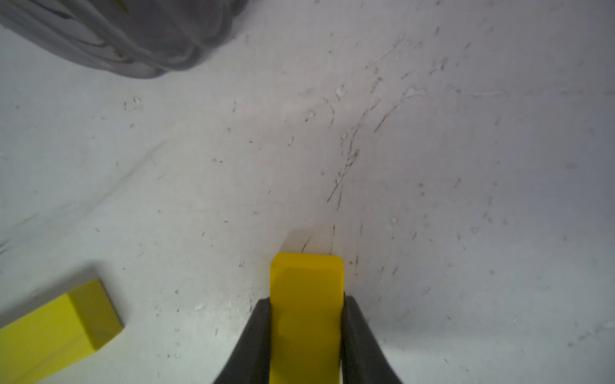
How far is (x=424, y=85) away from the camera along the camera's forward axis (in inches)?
3.70

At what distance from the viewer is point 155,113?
0.10 meters

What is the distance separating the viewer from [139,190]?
4.14 inches

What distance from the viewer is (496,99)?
9.2 centimetres

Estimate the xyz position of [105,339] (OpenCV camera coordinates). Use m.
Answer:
(-0.093, 0.066, 0.101)

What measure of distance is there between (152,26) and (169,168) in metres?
0.05

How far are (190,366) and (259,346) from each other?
0.223ft

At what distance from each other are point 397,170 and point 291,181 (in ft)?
0.15

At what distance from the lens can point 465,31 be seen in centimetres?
9.2

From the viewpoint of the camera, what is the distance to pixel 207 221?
10.2cm

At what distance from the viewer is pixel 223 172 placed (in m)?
0.10

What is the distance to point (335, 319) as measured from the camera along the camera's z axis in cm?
8.2

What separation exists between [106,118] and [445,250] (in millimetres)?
168

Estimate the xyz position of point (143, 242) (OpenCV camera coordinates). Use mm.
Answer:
(-79, 24, 106)

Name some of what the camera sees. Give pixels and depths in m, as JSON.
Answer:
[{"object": "held yellow bar", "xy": [306, 276], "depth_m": 0.083}]
